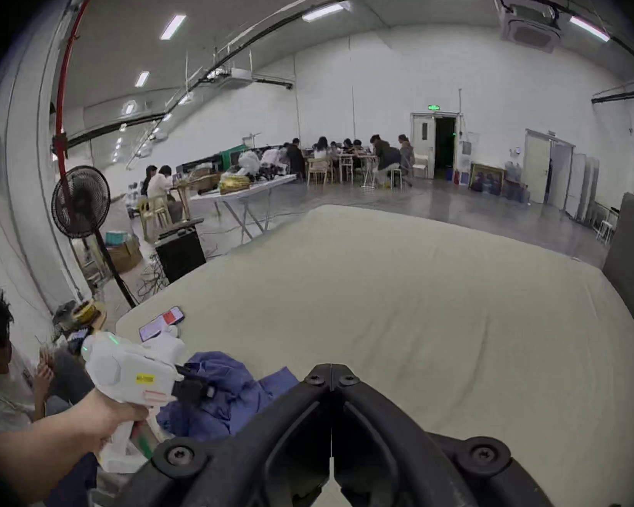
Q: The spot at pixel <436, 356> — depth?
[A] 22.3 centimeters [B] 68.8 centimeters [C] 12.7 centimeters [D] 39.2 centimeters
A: [D] 39.2 centimeters
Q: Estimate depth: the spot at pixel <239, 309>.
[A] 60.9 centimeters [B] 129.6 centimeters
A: [A] 60.9 centimeters
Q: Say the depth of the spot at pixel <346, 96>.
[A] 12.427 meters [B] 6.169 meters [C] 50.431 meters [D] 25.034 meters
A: [B] 6.169 meters
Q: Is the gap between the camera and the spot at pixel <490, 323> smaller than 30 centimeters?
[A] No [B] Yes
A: [A] No
